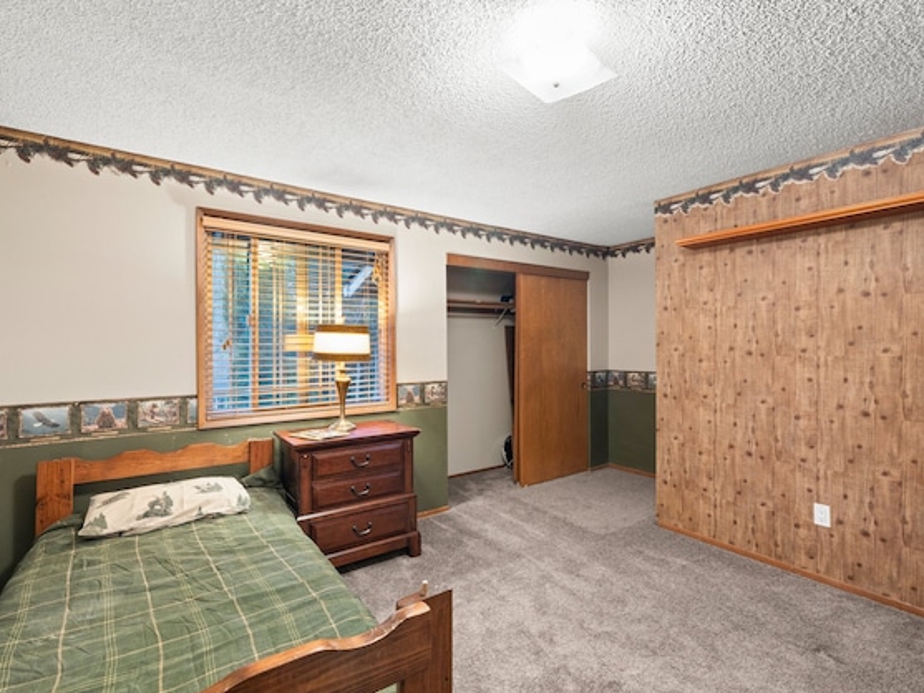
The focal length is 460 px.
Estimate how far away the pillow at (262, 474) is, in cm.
274.4
